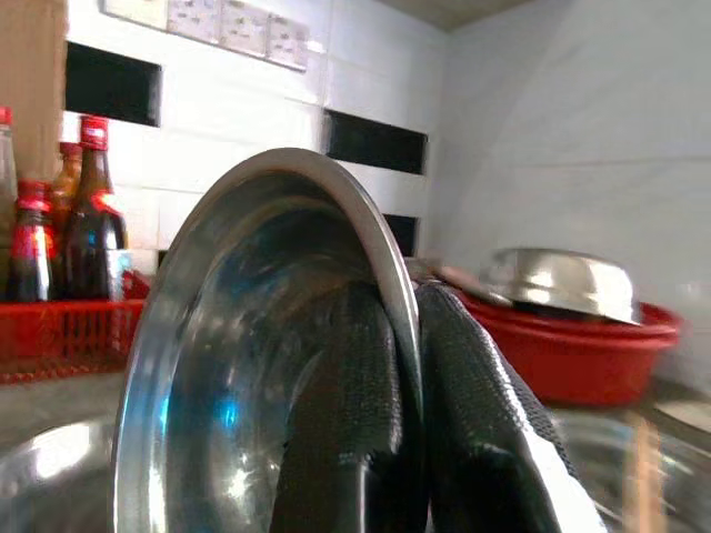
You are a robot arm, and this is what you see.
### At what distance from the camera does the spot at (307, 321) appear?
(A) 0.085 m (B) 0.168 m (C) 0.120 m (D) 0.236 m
(B) 0.168 m

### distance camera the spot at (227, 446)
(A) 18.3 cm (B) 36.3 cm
(A) 18.3 cm

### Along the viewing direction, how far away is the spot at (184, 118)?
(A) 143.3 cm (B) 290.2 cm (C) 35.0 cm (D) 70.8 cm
(D) 70.8 cm

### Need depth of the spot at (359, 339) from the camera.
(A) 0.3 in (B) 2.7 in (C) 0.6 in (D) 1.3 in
(B) 2.7 in

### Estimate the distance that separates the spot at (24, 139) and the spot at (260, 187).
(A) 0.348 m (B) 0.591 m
(B) 0.591 m

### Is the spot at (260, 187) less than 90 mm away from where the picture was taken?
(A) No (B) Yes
(A) No

